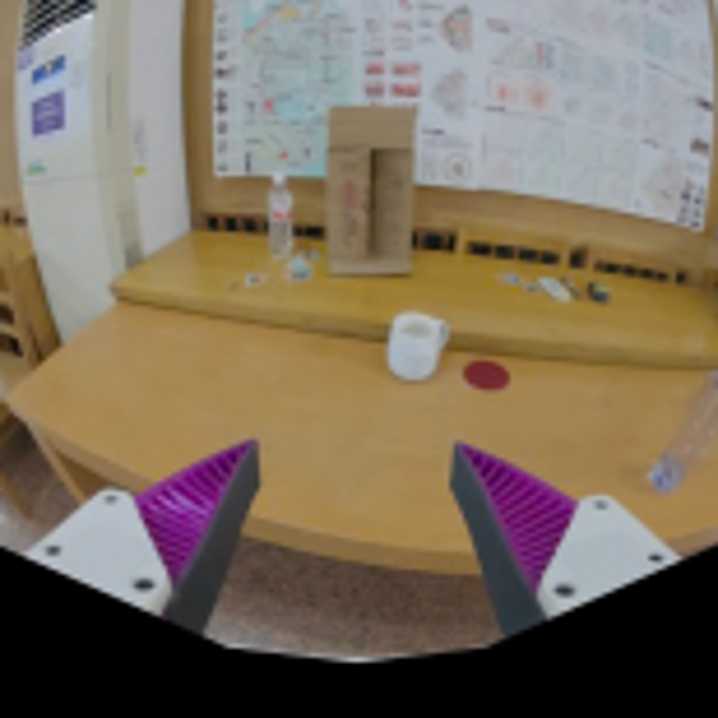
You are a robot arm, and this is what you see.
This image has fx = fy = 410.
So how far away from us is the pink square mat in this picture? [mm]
I can't answer that: there isn't a pink square mat in the photo.
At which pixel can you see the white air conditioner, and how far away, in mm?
(94, 104), 701 mm
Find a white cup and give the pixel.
(414, 345)
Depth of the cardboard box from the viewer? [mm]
around 972 mm
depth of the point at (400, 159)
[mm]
around 921 mm
